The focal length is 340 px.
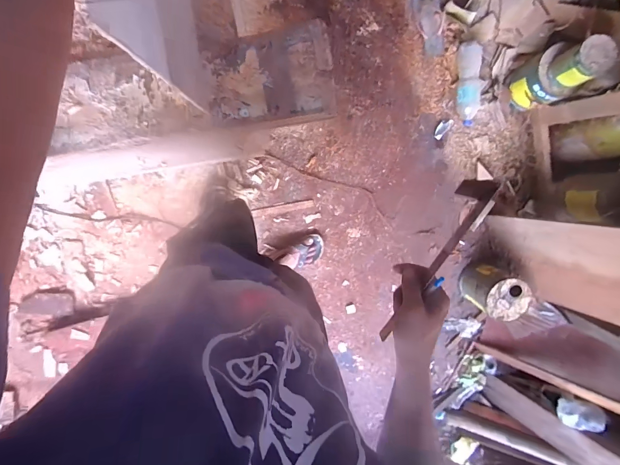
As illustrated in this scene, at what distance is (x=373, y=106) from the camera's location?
127.6 cm

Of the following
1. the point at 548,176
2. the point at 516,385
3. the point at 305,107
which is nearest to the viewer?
the point at 305,107

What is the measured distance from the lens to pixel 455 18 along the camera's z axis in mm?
1215

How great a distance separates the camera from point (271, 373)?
252 mm

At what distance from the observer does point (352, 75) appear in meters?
1.264

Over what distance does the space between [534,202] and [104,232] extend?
1659 mm

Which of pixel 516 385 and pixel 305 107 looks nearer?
pixel 305 107

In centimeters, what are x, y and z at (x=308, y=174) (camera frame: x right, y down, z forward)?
(-0.7, -22.3, 131.3)

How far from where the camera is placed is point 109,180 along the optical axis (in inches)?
49.65

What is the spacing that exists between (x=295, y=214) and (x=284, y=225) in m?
0.062

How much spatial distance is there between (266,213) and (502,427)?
1.298 metres

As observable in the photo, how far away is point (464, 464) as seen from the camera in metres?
1.567

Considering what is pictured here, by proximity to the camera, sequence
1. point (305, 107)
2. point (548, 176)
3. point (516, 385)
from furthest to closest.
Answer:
point (516, 385) > point (548, 176) > point (305, 107)

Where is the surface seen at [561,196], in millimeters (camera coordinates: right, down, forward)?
(849, -121, 1146)

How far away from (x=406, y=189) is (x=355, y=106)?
371 millimetres

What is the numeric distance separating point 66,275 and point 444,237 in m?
1.487

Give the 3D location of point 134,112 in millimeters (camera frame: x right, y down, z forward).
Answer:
(-247, -168, 477)

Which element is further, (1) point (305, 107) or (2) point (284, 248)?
(2) point (284, 248)

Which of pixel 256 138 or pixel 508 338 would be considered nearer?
pixel 256 138

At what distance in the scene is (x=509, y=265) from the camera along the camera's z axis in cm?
130.7

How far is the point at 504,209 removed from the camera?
130.8cm

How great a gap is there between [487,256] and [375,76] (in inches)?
33.11

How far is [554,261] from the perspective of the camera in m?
1.141
